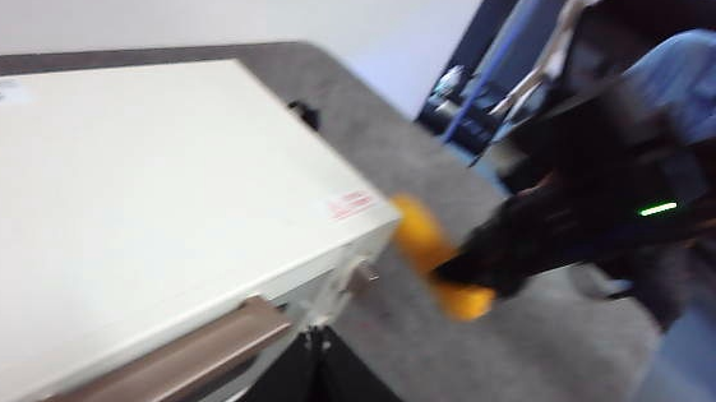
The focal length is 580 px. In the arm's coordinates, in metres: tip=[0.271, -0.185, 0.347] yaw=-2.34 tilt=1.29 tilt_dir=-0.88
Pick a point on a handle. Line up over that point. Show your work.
Handle: pixel (155, 375)
Spot straight below the gripper: below the picture
Offset right in the picture ≈ -0.029 m
Offset up in the picture ≈ 0.089 m
Picture right, in the arm's axes = (cos(yaw), sin(yaw)) = (cos(-2.34), sin(-2.34)) = (-0.696, -0.718)
Picture up, in the arm's axes = (-sin(yaw), cos(yaw)) = (0.718, -0.696)
Move = offset right × picture right + offset up × picture up = -0.029 × (-0.696, -0.718) + 0.089 × (0.718, -0.696) = (0.084, -0.041) m
New position = tip + move = (0.271, -0.185) + (0.084, -0.041) = (0.355, -0.226) m
Length of the move = √(0.084² + (-0.041)²) = 0.093 m
Lined up to begin with (within 0.02 m)? 0.093 ≥ 0.02, so no
